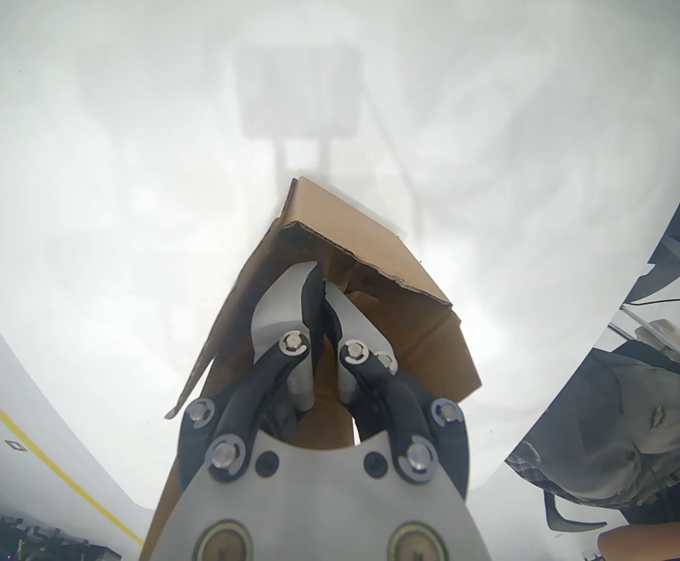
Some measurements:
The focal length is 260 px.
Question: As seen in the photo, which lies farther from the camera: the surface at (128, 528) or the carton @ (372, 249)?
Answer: When the surface at (128, 528) and the carton @ (372, 249) are compared by camera distance, the farther is the surface at (128, 528).

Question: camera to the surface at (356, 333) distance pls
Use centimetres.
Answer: In camera coordinates, the surface at (356, 333) has a depth of 10.1 cm.

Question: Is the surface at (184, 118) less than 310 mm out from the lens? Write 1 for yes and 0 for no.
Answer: 1

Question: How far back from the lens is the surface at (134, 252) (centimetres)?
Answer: From where the picture was taken, the surface at (134, 252) is about 17.5 cm away.

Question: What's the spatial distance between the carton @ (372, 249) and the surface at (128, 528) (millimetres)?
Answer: The distance of the carton @ (372, 249) from the surface at (128, 528) is about 3341 mm.

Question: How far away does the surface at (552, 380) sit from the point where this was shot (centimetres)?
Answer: In camera coordinates, the surface at (552, 380) has a depth of 29.3 cm.

